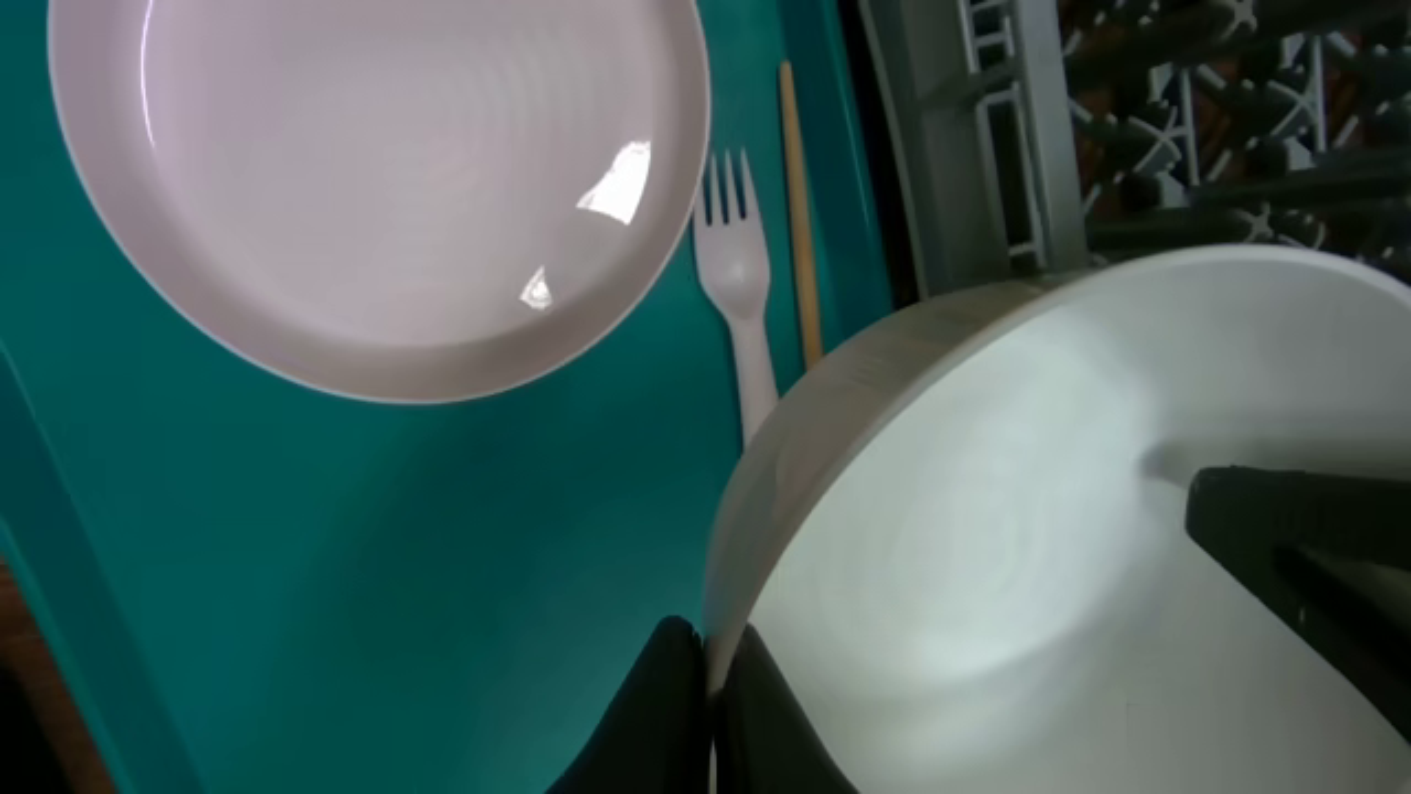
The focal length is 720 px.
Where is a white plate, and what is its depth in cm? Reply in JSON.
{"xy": [389, 175], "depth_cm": 22.9}
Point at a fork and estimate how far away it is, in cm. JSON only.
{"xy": [733, 254], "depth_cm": 24.8}
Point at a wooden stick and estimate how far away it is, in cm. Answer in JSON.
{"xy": [801, 230], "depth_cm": 25.2}
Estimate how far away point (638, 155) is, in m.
0.238
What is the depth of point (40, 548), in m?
0.232
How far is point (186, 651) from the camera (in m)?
0.254
